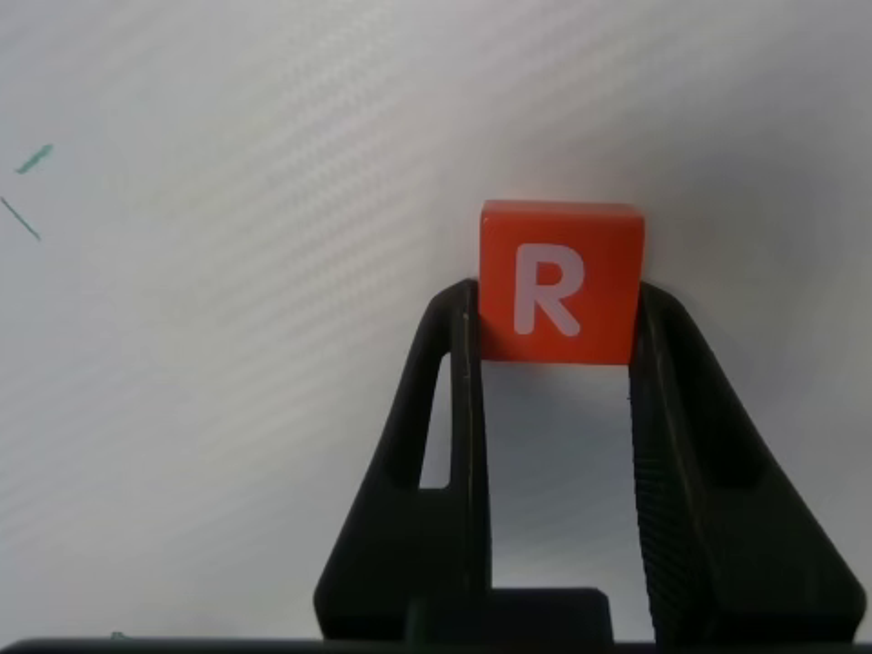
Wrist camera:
> Can you estimate how wide the block at (560, 257) actually is?
1. 1.1 inches
2. 0.7 inches
1
